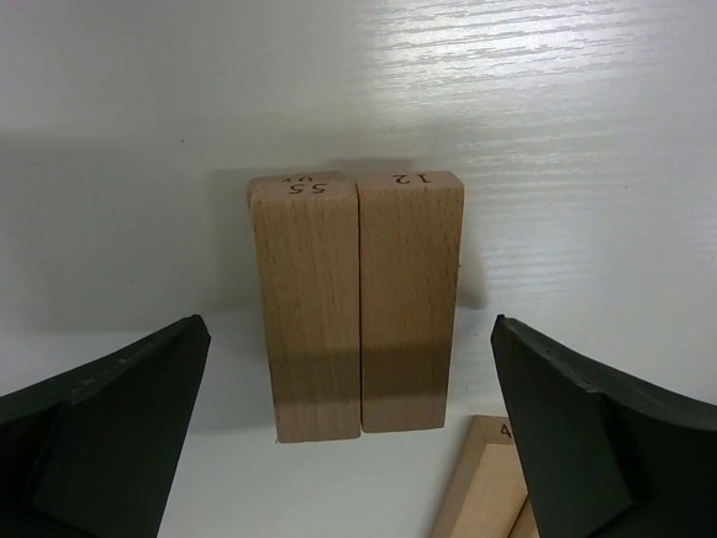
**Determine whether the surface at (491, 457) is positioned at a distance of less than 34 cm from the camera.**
Yes.

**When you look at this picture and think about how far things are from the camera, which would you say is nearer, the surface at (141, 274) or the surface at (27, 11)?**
The surface at (27, 11).

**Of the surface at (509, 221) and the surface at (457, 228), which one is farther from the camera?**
The surface at (509, 221).

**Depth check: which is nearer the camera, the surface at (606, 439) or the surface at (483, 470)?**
The surface at (606, 439).

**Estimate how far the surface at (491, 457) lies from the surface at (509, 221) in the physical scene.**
Approximately 9 cm.

